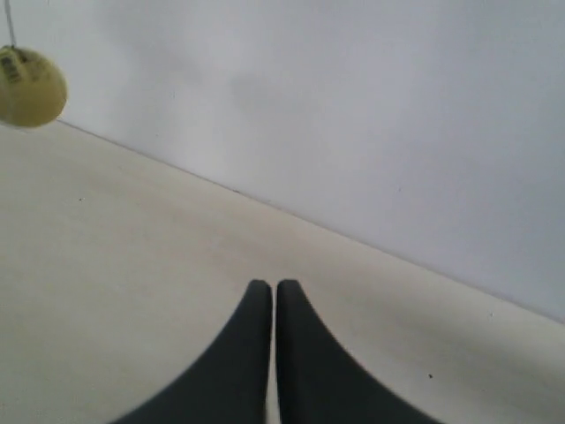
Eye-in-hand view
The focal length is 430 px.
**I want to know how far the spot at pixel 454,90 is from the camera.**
approximately 46.6 cm

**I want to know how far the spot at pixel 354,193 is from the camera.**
approximately 55.9 cm

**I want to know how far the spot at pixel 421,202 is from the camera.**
approximately 53.4 cm

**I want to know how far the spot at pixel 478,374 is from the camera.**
approximately 44.0 cm

